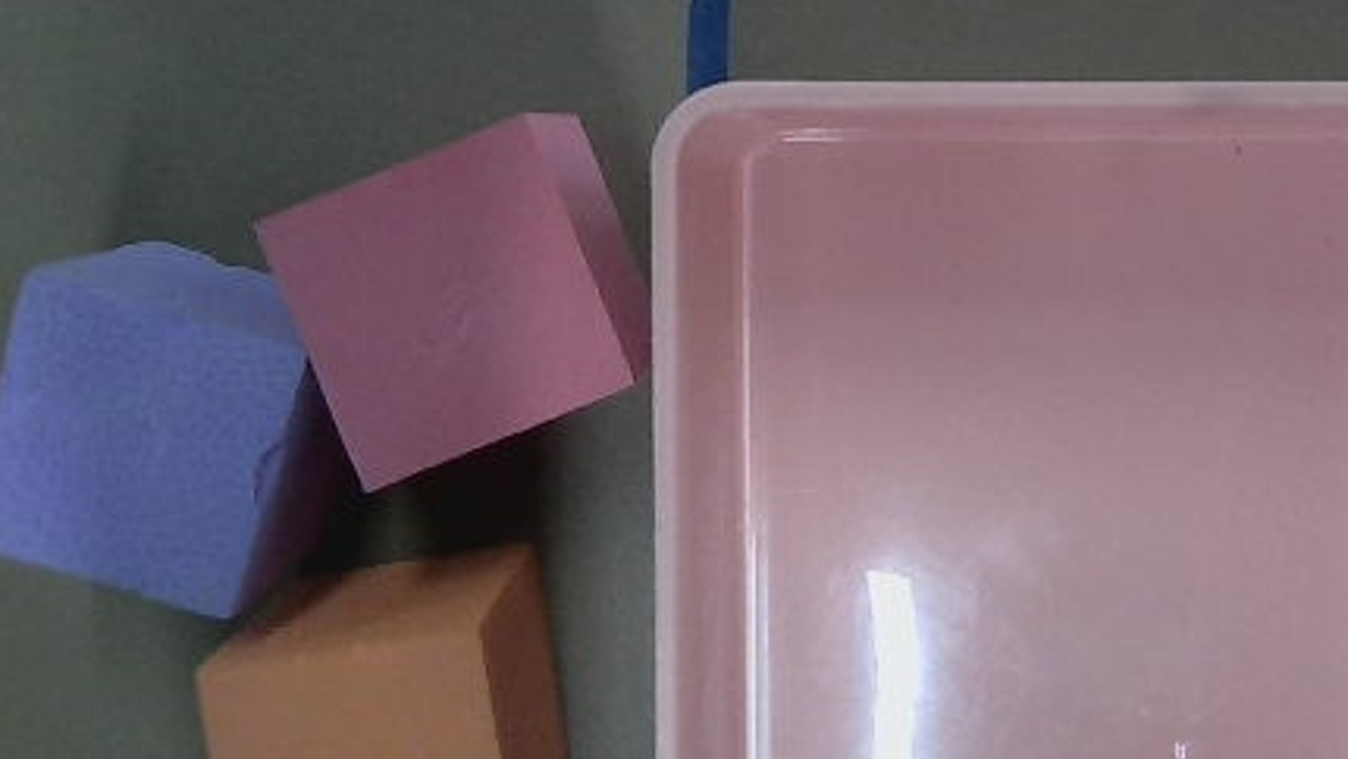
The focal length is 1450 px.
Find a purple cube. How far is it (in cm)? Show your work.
Location: (158, 446)
Edges: (122, 587), (216, 265)
Size in pixels = √((216 - 122)² + (587 - 265)²) = 335 px
Real size ≈ 7.1 cm
Depth = focal length × real size / size in pixels = 1450 × 7.1 / 335 = 30.7 cm
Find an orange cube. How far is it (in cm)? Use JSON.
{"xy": [380, 716], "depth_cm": 29.2}
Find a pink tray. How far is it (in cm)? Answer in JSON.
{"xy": [1214, 503], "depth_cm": 35.1}
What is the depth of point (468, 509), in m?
0.35
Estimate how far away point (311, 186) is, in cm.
34.3
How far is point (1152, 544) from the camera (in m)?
0.35
